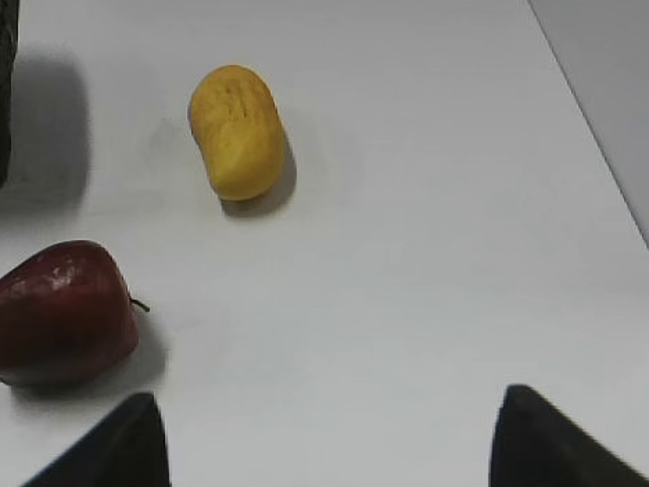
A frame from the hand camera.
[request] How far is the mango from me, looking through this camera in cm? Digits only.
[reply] 46
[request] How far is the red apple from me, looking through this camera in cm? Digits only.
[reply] 35
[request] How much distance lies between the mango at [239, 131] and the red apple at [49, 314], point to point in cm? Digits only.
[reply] 19
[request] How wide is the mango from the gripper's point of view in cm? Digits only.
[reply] 6
